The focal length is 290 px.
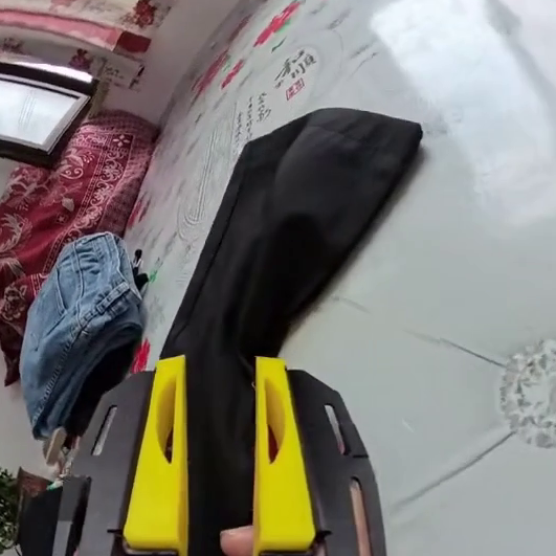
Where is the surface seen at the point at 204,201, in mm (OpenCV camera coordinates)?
(-111, -125, 465)

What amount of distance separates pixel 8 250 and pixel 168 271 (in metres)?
1.008

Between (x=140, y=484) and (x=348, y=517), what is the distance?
5.3cm

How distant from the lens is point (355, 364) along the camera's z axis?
159mm

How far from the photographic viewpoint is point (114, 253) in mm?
543

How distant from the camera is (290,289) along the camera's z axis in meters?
0.205

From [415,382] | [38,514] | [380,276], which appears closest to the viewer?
[415,382]

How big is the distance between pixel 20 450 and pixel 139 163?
5.082 ft

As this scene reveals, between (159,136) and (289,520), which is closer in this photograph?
(289,520)

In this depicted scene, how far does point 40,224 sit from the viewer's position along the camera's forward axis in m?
1.009

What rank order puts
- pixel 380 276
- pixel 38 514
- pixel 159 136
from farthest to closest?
1. pixel 159 136
2. pixel 38 514
3. pixel 380 276

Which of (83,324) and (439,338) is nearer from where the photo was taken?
(439,338)

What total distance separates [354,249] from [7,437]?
1.655 m

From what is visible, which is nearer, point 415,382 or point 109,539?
point 109,539

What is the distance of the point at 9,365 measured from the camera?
3.291ft

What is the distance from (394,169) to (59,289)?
619mm

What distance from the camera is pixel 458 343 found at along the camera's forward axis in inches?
4.86

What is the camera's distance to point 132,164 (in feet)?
4.331

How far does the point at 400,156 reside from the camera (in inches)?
7.27

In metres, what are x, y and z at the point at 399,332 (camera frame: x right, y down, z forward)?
(0.064, 0.025, 0.148)

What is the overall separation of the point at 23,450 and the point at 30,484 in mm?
346

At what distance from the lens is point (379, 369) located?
0.147 m

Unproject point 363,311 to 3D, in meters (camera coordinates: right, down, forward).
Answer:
(0.050, 0.017, 0.171)
